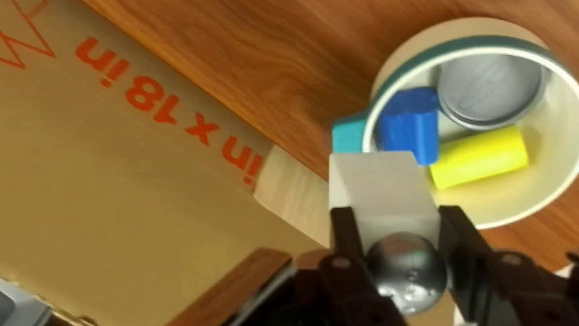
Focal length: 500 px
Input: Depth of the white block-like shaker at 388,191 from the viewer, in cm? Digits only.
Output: 17.6
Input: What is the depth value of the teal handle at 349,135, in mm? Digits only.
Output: 298
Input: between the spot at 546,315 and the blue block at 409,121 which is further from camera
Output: blue block at 409,121
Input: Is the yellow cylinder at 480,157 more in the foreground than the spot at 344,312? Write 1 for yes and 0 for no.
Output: 0
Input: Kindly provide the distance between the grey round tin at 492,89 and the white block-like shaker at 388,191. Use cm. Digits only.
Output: 18.4
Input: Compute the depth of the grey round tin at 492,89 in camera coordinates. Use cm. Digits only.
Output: 32.1
